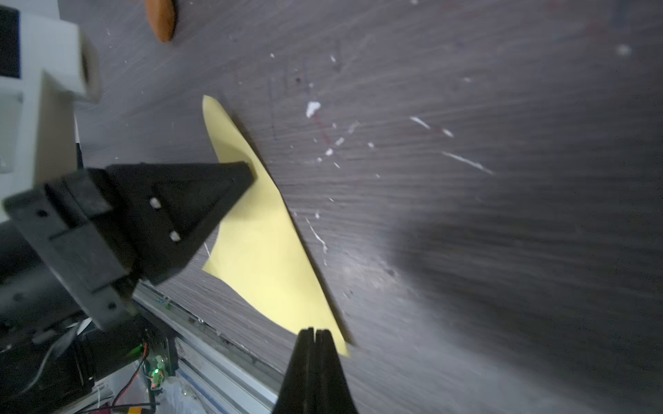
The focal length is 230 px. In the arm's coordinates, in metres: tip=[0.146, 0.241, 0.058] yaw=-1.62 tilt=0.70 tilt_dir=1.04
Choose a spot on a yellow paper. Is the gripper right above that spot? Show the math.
Yellow paper: pixel (259, 259)
Where the gripper would land: (374, 290)
Error right in the picture ≈ -0.097 m
Error up in the picture ≈ -0.004 m
Picture right, in the arm's axes = (cos(yaw), sin(yaw)) = (cos(-1.62), sin(-1.62)) = (-0.049, -0.999)
Picture up, in the arm's axes = (-sin(yaw), cos(yaw)) = (0.999, -0.049)
Move = error right · picture right + error up · picture up = -0.097 · (-0.049, -0.999) + (-0.004) · (0.999, -0.049) = (0.001, 0.097) m
New position = tip + move = (0.146, 0.241) + (0.001, 0.097) = (0.147, 0.338) m
Length of the move = √(0.001² + 0.097²) = 0.097 m
Lined up (within 0.02 m)? 0.097 ≥ 0.02, so no
